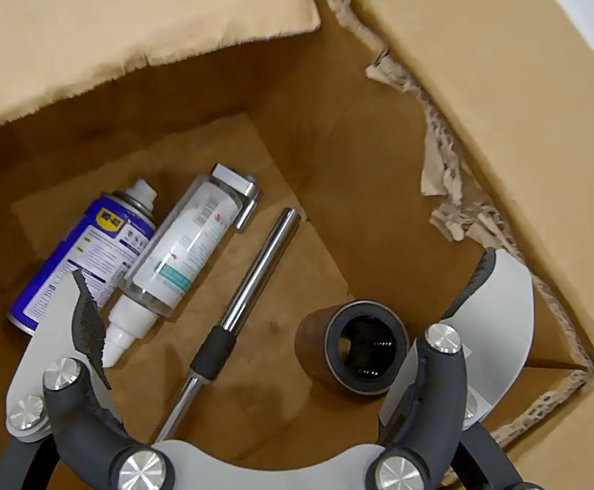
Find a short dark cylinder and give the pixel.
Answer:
[352,346]

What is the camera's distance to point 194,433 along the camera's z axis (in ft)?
0.803

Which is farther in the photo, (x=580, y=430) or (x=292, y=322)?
(x=292, y=322)

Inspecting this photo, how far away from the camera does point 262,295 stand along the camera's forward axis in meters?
0.272

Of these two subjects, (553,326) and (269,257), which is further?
(269,257)

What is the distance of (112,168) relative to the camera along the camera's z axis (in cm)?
26.1

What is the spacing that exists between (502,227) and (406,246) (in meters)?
0.067

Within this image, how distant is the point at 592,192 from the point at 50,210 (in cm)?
31.9

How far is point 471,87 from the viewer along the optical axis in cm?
15.3

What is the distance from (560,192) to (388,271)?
0.363ft

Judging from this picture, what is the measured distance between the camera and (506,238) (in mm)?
149

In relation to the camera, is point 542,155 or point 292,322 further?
point 292,322

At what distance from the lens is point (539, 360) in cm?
15.2

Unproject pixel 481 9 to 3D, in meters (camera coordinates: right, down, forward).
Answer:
(0.089, -0.115, 0.169)

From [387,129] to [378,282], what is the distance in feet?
0.364

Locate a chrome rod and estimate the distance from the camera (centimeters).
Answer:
(256,272), 26.7 centimeters

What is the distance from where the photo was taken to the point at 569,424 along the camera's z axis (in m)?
0.133

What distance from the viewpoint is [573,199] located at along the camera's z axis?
0.147 metres

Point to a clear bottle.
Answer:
[180,249]

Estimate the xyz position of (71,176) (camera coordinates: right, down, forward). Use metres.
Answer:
(-0.167, -0.049, 0.250)
